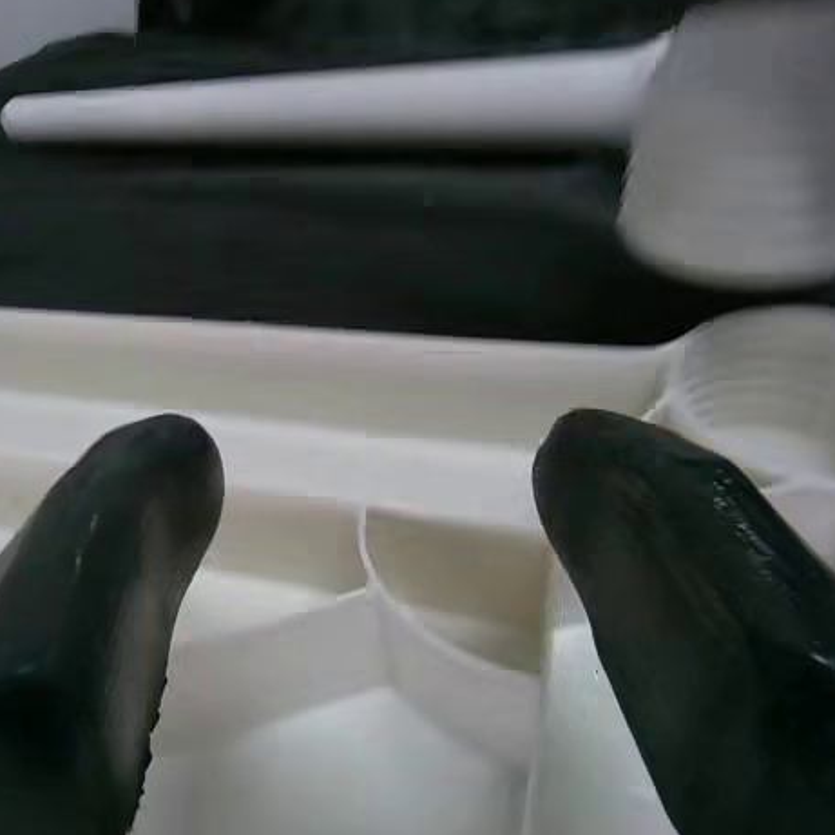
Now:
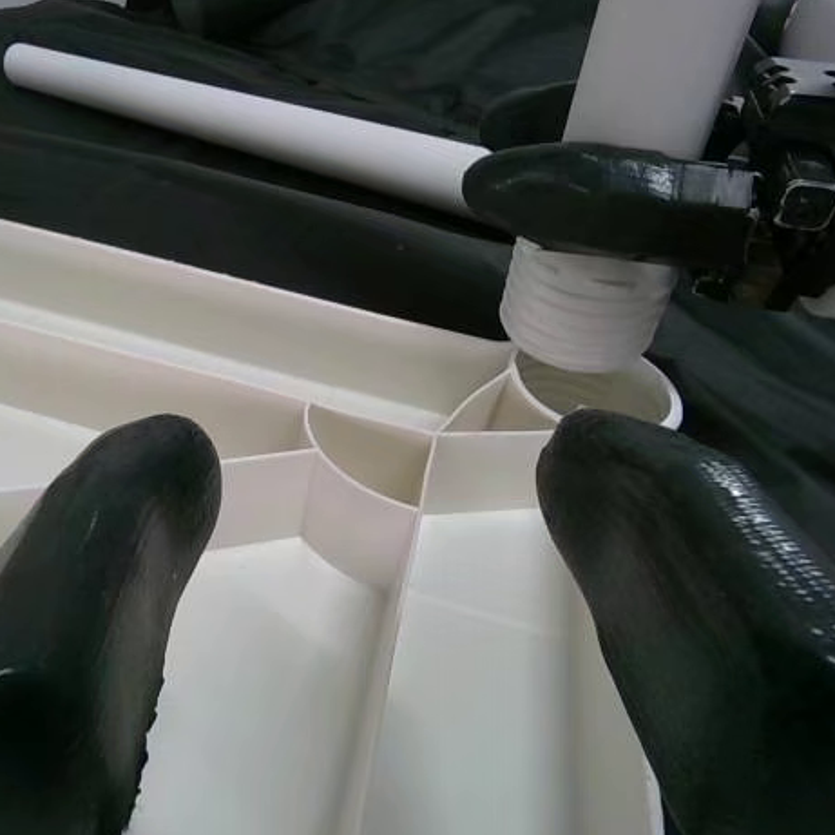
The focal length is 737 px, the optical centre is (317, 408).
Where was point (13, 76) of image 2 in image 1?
[13, 133]
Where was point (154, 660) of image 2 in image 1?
on the gripper
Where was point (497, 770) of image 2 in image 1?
out of view
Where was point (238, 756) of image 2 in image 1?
out of view
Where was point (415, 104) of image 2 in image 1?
[440, 40]
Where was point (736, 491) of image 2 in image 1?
on the gripper
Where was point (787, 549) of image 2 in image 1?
on the gripper
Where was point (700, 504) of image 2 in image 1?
on the gripper
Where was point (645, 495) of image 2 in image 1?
on the gripper
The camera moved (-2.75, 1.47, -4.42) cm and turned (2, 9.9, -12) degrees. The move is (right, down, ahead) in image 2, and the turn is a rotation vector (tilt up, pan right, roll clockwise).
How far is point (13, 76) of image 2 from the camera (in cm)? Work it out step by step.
Match in image 1: (13, 133)
Lens distortion: small
Without the rotation = (13, 133) rotated by (-2, -9.9, 12) degrees = (-74, 65)
Shift in x = -74 - 13 = -87 px
Pixels from centre = -74 - 317 = -391 px
Depth = (focal length * move right - pixels from centre * move ahead) / shift = (737 * (-2.75) - (-391) * (-4.42)) / (-87) = (-2026.75 - 1728.22) / (-87) = -3754.97 / (-87) = 43.2 cm
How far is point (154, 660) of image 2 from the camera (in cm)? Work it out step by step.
Match in image 1: it moves with the camera, so can't triangulate
Depth ≈ 7.5 cm
